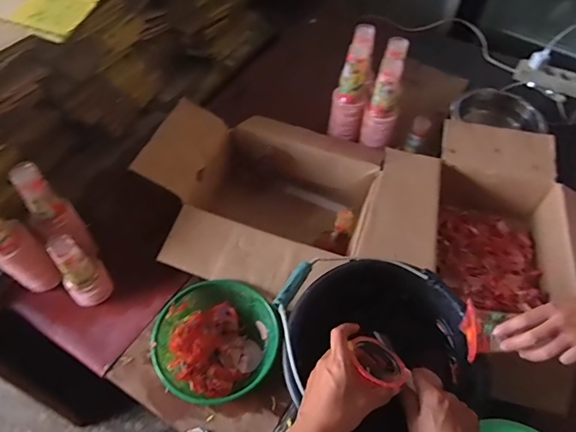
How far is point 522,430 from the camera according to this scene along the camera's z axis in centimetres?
67.8

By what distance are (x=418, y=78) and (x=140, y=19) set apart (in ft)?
2.716

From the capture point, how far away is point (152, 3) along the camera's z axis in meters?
1.041

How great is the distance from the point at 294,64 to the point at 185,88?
1.761 ft

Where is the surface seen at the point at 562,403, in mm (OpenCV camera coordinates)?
(442, 304, 715)

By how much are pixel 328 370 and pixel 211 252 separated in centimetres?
37.2

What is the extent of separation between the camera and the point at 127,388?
29.36 inches

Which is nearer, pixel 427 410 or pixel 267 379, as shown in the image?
pixel 427 410

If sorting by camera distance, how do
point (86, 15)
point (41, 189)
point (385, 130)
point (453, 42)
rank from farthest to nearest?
point (453, 42), point (385, 130), point (86, 15), point (41, 189)

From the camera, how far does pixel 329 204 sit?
988 millimetres

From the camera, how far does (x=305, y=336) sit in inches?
23.51

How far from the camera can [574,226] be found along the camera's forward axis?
86.4cm

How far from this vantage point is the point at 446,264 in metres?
0.913

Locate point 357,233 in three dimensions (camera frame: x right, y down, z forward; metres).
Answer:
(0.136, 0.035, 0.868)

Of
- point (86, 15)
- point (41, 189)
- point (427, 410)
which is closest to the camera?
point (427, 410)

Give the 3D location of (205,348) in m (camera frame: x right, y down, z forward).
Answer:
(-0.146, 0.234, 0.764)

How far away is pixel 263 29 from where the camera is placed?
1.497 m

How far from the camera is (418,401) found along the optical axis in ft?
1.744

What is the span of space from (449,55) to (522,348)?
1.217 metres

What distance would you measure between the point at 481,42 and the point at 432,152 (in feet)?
2.005

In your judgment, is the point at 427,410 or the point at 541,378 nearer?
the point at 427,410

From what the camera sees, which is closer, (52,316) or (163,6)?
(52,316)

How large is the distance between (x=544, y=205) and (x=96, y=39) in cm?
98.5
